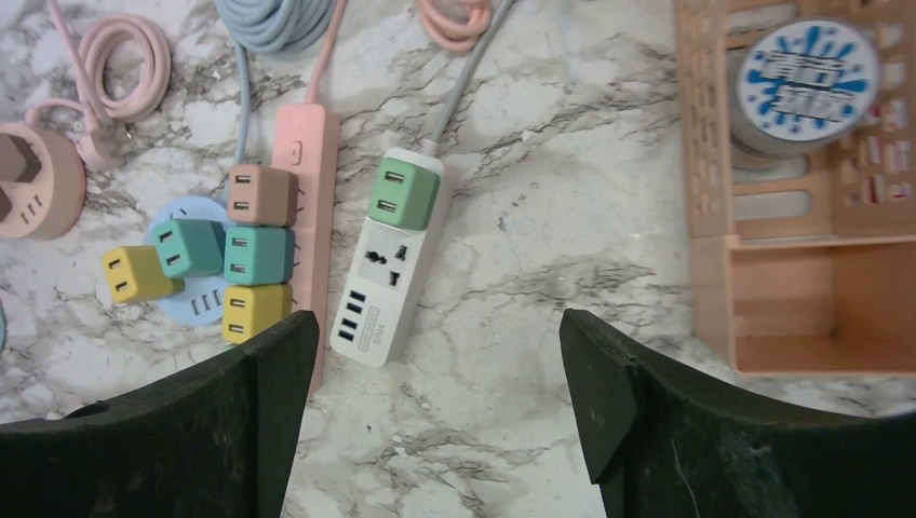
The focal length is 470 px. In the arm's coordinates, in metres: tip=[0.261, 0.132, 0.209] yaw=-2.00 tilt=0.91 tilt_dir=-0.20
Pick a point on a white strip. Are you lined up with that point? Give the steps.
White strip: pixel (381, 283)
Going straight down, the gripper lands at: (527, 286)
Offset right in the picture ≈ -0.100 m
Offset up in the picture ≈ 0.003 m
Picture right, in the arm's axes = (cos(yaw), sin(yaw)) = (cos(-2.00), sin(-2.00)) = (-0.416, -0.909)
Picture up, in the arm's axes = (-sin(yaw), cos(yaw)) = (0.909, -0.416)
Move = offset right × picture right + offset up × picture up = -0.100 × (-0.416, -0.909) + 0.003 × (0.909, -0.416) = (0.044, 0.090) m
Target = tip + move = (0.261, 0.132) + (0.044, 0.090) = (0.305, 0.222) m
Distance to move = √(0.044² + 0.090²) = 0.100 m
Lined up (within 0.02 m)? 0.100 ≥ 0.02, so no
